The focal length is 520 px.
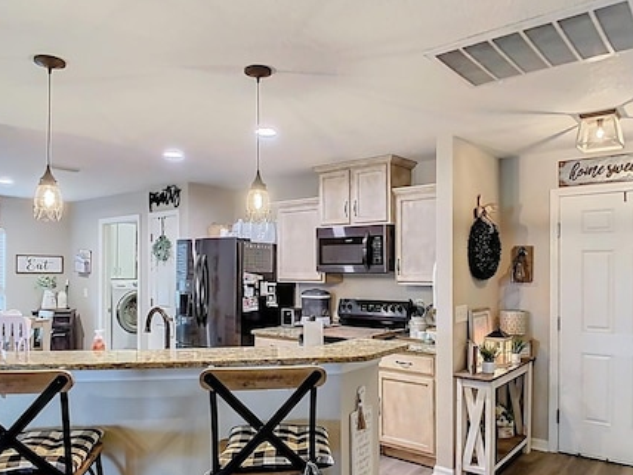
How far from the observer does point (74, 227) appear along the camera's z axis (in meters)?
7.28

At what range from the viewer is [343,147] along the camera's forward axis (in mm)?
4098

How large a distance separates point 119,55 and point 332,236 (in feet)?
8.73

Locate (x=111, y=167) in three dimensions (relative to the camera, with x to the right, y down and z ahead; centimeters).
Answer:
(-188, -63, 494)

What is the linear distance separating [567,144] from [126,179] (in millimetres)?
4209

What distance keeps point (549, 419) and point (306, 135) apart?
2.93 m

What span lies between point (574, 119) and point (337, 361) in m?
2.21

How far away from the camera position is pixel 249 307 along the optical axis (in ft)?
16.4

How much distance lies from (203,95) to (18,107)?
113 centimetres

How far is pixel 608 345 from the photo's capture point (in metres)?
3.82

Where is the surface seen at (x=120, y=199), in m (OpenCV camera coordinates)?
(-2.42, -0.46, 6.62)

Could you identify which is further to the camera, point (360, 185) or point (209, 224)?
point (209, 224)

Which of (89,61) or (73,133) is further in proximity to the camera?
(73,133)

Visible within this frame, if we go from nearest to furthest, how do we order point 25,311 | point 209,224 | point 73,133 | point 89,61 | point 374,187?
1. point 89,61
2. point 73,133
3. point 374,187
4. point 209,224
5. point 25,311

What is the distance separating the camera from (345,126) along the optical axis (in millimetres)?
3499

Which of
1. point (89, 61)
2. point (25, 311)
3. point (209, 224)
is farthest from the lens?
point (25, 311)

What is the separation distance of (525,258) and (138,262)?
4.33 m

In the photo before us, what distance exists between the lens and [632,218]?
378cm

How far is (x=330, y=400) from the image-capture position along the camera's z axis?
242cm

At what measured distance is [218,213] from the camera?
599cm

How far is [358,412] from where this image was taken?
2531 millimetres

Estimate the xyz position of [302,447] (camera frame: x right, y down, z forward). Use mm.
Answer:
(-56, 850, 2045)

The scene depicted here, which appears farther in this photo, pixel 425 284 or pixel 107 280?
pixel 107 280
